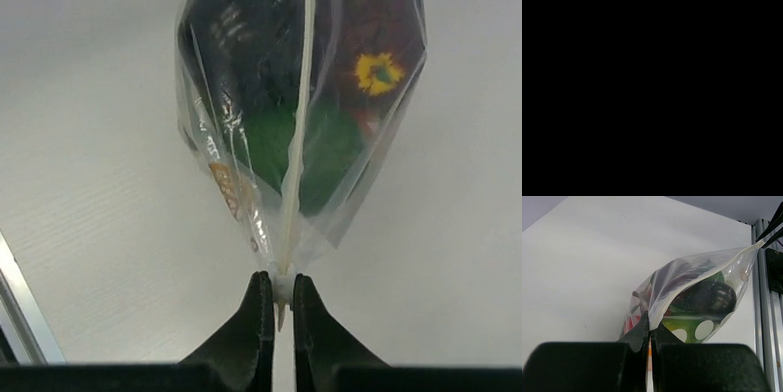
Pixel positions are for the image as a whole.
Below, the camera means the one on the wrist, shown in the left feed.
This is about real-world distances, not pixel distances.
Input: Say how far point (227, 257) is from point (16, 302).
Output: 15.8 centimeters.
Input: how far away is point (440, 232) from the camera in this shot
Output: 37.7 centimeters.
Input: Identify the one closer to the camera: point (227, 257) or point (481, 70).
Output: Point (227, 257).
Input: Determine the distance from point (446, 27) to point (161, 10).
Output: 26.1 centimeters.
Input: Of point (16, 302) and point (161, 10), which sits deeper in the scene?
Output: Point (161, 10).
